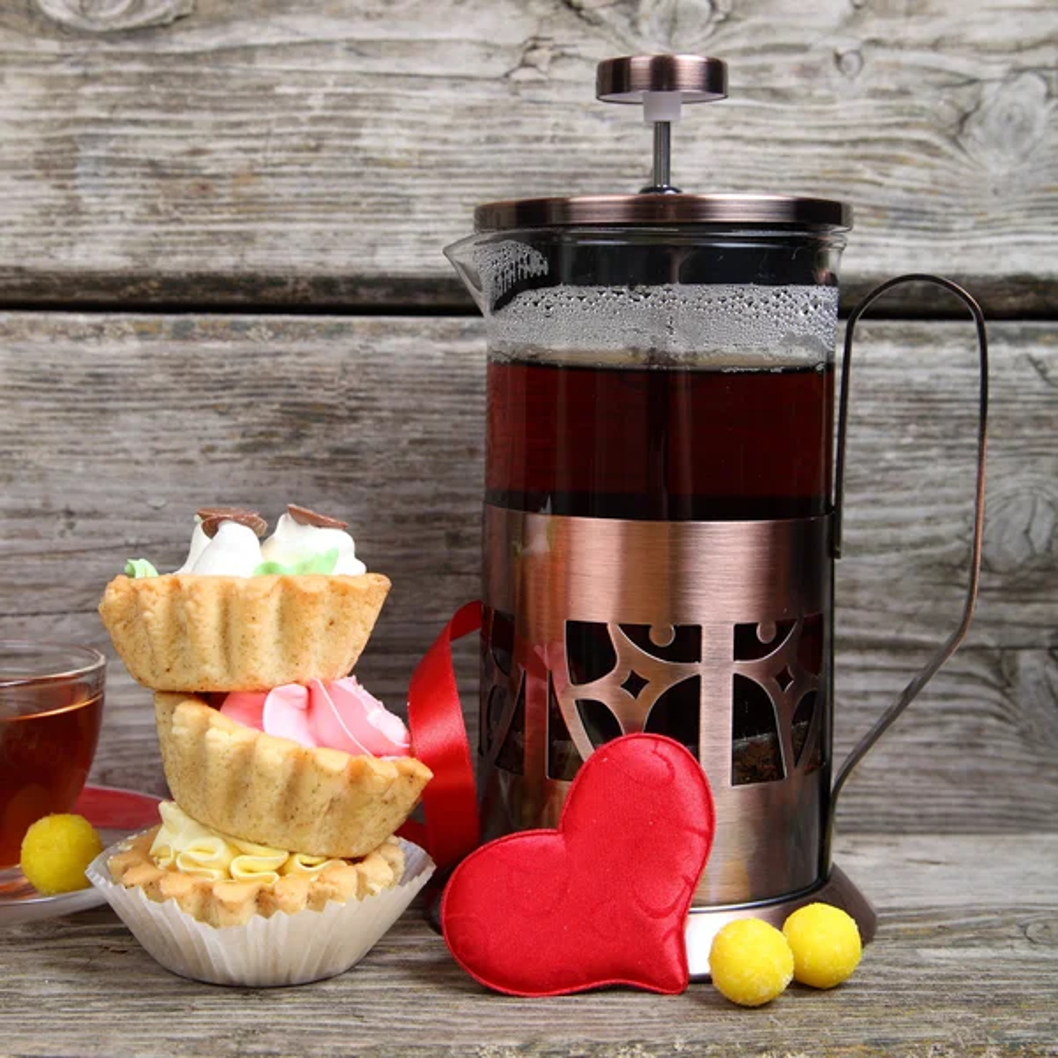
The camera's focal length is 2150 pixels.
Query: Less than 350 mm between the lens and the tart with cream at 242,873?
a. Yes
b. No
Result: b. No
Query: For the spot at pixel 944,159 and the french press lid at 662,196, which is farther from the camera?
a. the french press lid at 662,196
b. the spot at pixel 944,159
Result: b. the spot at pixel 944,159
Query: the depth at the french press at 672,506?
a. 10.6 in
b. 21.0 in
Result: b. 21.0 in
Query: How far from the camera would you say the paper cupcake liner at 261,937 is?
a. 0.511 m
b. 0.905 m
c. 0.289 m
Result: a. 0.511 m
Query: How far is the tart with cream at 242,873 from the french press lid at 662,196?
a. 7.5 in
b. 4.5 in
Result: a. 7.5 in
